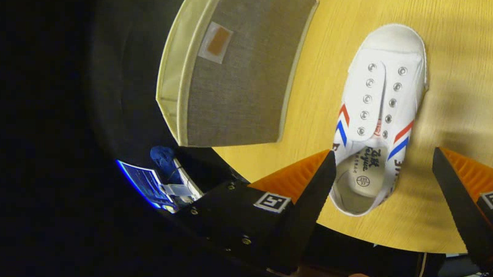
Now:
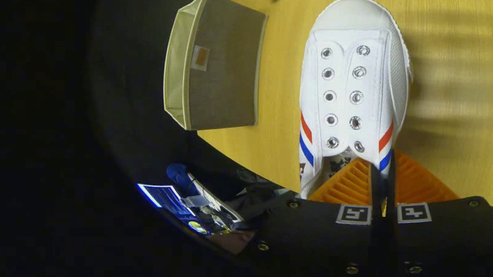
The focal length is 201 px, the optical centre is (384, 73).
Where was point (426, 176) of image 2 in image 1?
on the gripper
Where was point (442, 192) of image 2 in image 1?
on the gripper
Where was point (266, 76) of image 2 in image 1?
[303, 82]
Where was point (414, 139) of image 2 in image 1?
out of view
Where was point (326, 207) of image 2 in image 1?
on the gripper
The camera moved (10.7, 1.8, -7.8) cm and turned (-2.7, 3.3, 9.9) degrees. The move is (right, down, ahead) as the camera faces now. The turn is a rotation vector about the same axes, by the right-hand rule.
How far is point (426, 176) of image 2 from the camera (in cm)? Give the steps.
Same point in image 1: it moves with the camera, so can't triangulate
Depth by eye ≈ 10.0 cm
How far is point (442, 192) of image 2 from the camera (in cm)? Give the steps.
Same point in image 1: it moves with the camera, so can't triangulate
Depth by eye ≈ 8.1 cm
